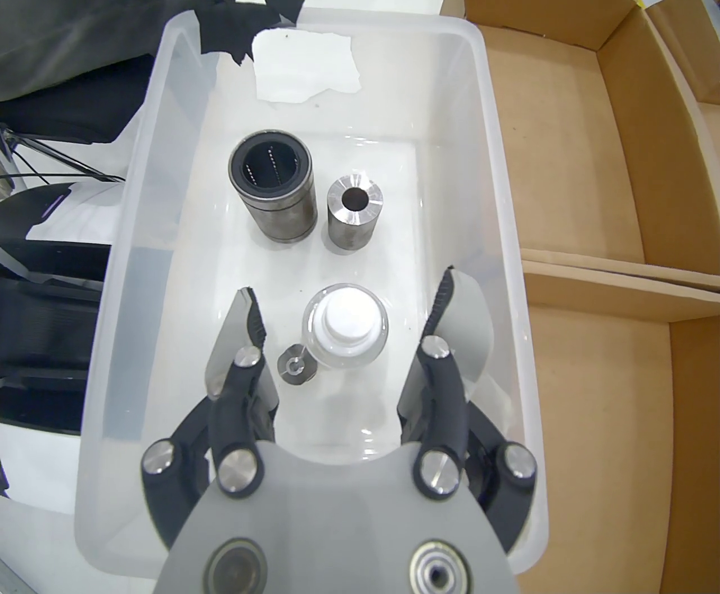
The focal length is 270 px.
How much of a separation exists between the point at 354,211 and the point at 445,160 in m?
0.088

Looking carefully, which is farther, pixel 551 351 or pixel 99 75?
pixel 99 75

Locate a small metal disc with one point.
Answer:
(297, 368)

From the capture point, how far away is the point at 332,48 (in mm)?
174

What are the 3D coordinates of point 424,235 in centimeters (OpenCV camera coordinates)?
(6.3, -4.7, 23.8)

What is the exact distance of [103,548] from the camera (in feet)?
0.327

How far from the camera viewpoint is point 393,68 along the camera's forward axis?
18.8 cm

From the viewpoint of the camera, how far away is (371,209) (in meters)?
0.183

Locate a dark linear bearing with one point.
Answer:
(273,186)

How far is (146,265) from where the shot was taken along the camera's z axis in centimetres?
13.9

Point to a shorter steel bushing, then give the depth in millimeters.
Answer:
(355, 220), 182 millimeters

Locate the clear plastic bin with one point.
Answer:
[503,170]

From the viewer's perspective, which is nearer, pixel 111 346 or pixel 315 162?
pixel 111 346

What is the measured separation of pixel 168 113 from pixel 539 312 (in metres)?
0.305

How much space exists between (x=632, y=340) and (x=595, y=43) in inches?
13.83

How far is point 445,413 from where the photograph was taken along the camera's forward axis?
0.229 ft

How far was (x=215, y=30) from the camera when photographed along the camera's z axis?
0.161 m

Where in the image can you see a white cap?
(345, 327)

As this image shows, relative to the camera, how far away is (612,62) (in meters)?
0.274

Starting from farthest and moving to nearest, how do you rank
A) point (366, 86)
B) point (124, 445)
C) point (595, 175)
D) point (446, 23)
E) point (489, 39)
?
point (489, 39), point (595, 175), point (366, 86), point (446, 23), point (124, 445)

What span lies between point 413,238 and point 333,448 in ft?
0.594

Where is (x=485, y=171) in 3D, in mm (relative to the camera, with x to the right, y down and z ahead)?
(75, -66, 148)
